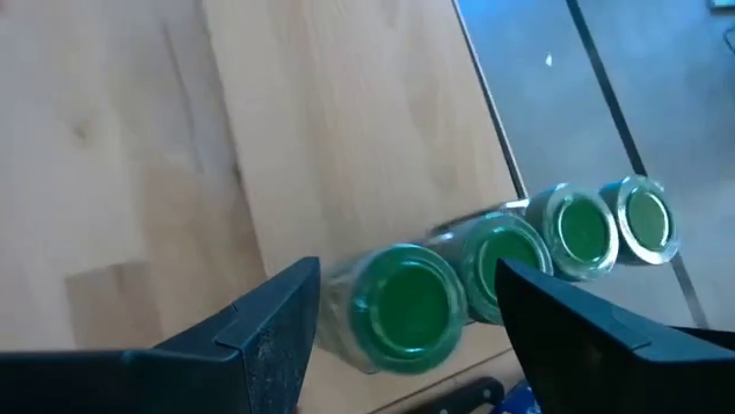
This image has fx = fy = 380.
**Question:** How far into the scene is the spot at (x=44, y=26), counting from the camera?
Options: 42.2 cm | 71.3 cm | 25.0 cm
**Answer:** 25.0 cm

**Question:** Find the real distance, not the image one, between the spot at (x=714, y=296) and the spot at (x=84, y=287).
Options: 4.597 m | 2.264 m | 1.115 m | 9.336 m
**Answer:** 2.264 m

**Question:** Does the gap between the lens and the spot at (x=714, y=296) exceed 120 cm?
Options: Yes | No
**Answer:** Yes

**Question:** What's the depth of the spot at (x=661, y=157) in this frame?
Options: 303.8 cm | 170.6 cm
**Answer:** 170.6 cm

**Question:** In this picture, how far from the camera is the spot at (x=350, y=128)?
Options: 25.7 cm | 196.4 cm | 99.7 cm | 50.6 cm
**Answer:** 25.7 cm

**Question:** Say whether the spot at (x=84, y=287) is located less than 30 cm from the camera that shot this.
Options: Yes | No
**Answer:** Yes

